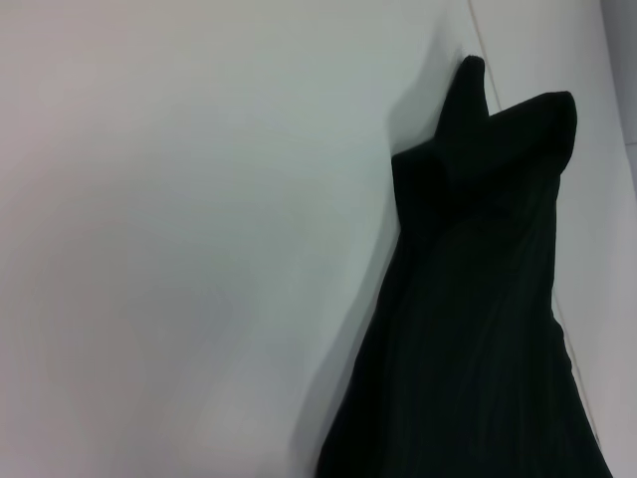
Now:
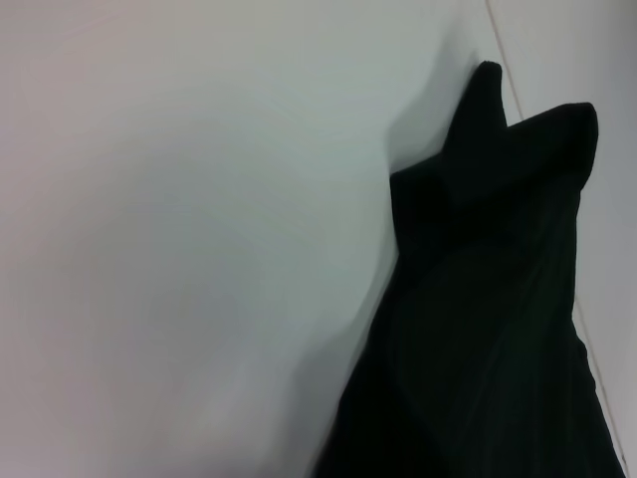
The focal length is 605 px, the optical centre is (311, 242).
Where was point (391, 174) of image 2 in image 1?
[393, 156]
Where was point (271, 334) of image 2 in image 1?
[295, 297]
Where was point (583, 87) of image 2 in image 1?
[553, 84]
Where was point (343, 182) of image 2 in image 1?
[352, 162]
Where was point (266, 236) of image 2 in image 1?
[289, 207]
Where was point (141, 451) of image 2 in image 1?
[194, 395]
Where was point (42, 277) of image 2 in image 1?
[111, 232]
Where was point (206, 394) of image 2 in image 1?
[244, 348]
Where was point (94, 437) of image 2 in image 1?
[155, 379]
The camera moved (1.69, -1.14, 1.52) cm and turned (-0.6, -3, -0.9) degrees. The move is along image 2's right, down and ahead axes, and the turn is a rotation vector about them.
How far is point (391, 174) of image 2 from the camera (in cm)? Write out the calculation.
In image 1: (393, 156)
Lens distortion: small
Without the rotation = (393, 156) rotated by (0.6, 3, 0.9) degrees = (427, 150)
Parallax in x = 427 - 391 = 36 px
Pixels from centre = 427 - 311 = 116 px
Depth = (focal length * move right - pixels from centre * move ahead) / parallax = (605 * 1.69 - 116 * 1.52) / 36 = (1022.45 - 176.32) / 36 = 846.13 / 36 = 23.5 cm
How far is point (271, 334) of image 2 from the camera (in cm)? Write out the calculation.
In image 1: (295, 297)
Lens distortion: small
Without the rotation = (295, 297) rotated by (0.6, 3, 0.9) degrees = (326, 291)
Parallax in x = 326 - 271 = 55 px
Pixels from centre = 326 - 311 = 15 px
Depth = (focal length * move right - pixels from centre * move ahead) / parallax = (605 * 1.69 - 15 * 1.52) / 55 = (1022.45 - 22.8) / 55 = 999.65 / 55 = 18.2 cm
